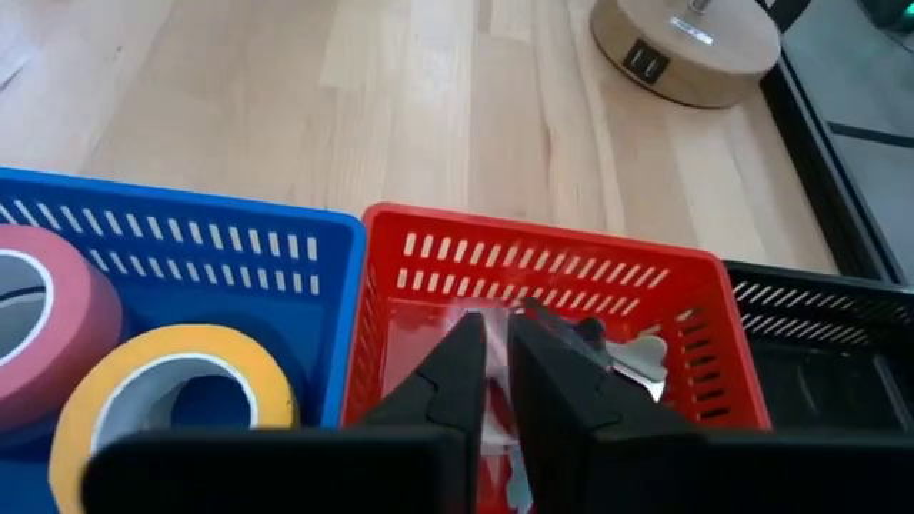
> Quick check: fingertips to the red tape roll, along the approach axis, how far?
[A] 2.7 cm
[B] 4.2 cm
A
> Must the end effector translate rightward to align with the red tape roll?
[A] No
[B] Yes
A
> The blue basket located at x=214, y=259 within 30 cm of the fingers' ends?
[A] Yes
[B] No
A
